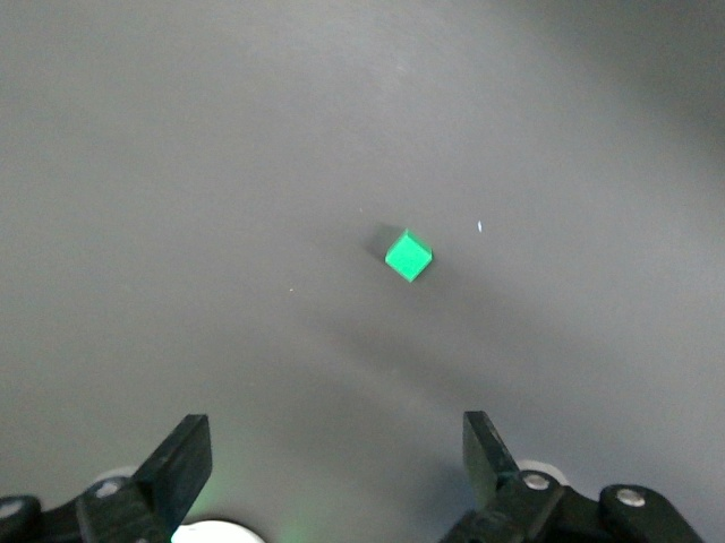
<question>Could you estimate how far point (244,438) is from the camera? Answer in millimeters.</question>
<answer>588 millimeters</answer>
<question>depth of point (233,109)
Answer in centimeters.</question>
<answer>46.2 centimeters</answer>
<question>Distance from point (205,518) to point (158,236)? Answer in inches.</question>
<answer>16.6 inches</answer>
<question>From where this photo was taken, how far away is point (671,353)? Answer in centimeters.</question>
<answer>49.5 centimeters</answer>
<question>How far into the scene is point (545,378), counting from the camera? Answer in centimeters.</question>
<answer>51.9 centimeters</answer>
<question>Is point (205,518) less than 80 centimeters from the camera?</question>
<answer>yes</answer>
